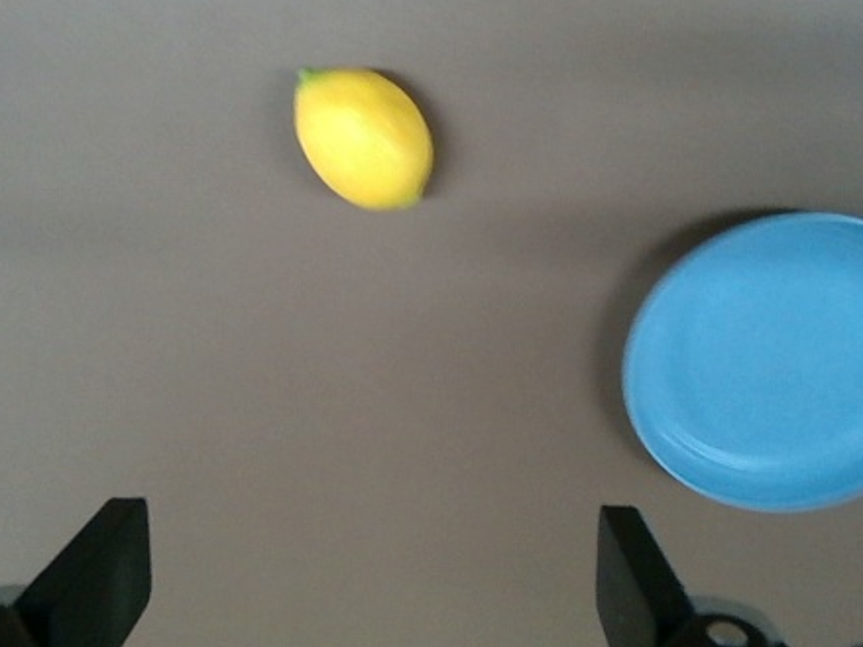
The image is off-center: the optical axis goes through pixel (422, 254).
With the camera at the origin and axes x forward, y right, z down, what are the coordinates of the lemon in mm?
399, -31, -64
